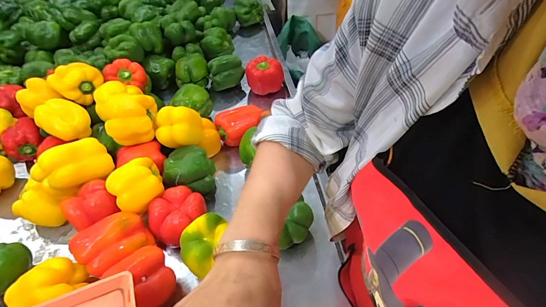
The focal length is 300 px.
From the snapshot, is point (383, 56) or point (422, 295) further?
point (383, 56)

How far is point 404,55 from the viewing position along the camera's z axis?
0.729ft

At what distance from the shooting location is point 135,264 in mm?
430

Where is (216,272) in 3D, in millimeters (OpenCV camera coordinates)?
(-44, 93, 238)

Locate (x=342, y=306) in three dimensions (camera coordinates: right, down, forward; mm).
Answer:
(106, 235, 466)

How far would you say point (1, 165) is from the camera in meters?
0.61

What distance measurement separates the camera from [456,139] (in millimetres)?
200

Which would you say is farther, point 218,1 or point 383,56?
point 218,1

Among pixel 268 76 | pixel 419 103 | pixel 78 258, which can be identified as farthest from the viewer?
pixel 268 76

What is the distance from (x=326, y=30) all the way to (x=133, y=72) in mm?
977

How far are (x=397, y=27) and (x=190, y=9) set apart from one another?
0.88m

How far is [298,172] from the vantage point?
0.34 meters

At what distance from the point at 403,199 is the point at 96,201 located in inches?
19.14

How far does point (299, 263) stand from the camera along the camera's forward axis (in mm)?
516

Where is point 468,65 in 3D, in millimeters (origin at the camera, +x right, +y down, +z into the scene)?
(120, -54, 187)

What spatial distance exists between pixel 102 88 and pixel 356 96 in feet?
1.77

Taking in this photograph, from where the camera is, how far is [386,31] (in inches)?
9.11

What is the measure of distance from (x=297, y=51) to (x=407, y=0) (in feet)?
3.70

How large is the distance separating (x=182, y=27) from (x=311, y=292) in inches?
29.49

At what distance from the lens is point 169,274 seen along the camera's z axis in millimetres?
455

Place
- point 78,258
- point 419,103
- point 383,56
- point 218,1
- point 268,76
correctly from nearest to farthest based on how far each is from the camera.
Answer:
point 419,103 → point 383,56 → point 78,258 → point 268,76 → point 218,1

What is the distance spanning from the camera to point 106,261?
44.8cm
